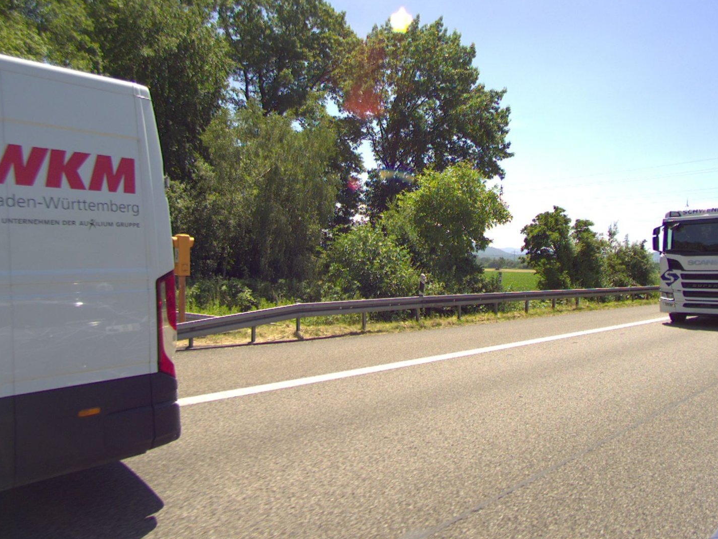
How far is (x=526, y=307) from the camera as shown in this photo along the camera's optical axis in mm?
18263

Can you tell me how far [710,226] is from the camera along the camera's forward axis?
14437mm

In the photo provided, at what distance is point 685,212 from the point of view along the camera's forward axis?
48.5ft

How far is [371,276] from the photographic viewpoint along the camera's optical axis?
16.0 meters

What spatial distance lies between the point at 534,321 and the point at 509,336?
405cm

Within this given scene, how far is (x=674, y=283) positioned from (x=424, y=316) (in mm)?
7271

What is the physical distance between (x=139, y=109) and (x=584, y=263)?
27770 millimetres

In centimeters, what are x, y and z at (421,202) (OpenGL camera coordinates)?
(262, 273, -2134)

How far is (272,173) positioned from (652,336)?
22.2 metres

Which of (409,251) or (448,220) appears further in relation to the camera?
(448,220)

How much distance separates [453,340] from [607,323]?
6.04 metres

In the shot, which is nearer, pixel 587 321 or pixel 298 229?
pixel 587 321

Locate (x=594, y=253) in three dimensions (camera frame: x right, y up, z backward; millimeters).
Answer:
(13004, 869, -28278)

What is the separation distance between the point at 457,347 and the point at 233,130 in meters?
7.06

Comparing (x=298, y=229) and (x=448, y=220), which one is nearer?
(x=448, y=220)

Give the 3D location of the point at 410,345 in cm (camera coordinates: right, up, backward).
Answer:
(97, -141, -969)

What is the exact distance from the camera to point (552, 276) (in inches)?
963

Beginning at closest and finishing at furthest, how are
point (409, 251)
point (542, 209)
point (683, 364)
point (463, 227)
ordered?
point (683, 364) → point (409, 251) → point (463, 227) → point (542, 209)

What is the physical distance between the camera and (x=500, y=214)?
71.6 feet

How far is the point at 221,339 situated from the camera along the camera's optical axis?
1031 centimetres

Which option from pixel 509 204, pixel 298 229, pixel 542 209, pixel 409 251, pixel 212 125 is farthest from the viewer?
pixel 298 229

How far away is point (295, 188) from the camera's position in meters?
30.2

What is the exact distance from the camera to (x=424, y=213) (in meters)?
21.2
